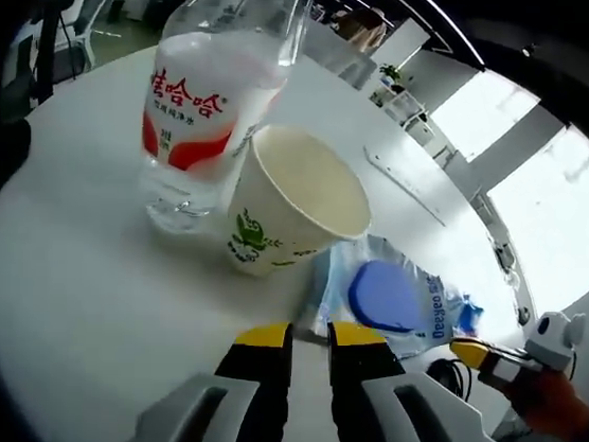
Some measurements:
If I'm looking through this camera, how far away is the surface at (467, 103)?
2653 mm, roughly.
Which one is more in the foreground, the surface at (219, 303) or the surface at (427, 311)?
Closer: the surface at (219, 303)
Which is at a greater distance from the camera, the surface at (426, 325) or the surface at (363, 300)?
The surface at (426, 325) is further away.
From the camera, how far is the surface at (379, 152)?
440 mm.
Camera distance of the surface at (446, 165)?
That's 1213 mm.
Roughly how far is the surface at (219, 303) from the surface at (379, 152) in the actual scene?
Around 436 mm.
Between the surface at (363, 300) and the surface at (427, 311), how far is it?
Just about 118 mm.
